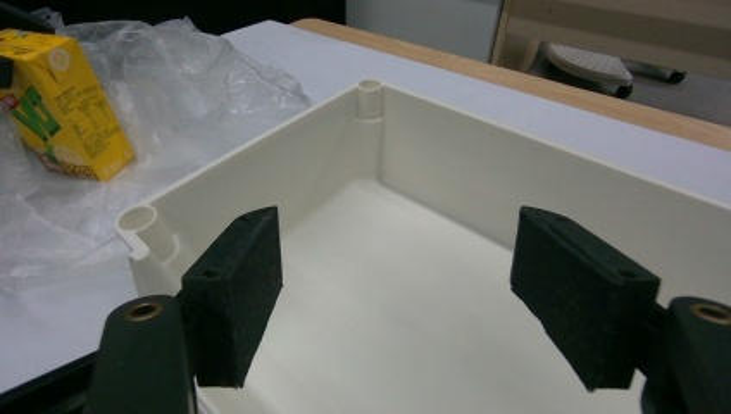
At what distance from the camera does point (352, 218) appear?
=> 11.0 inches.
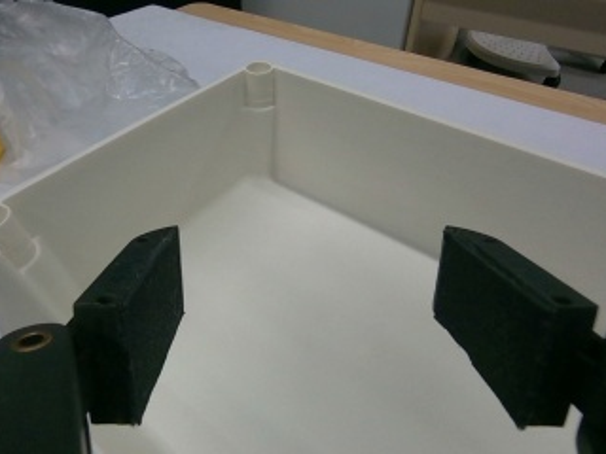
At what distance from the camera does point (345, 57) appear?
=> 18.1 inches.
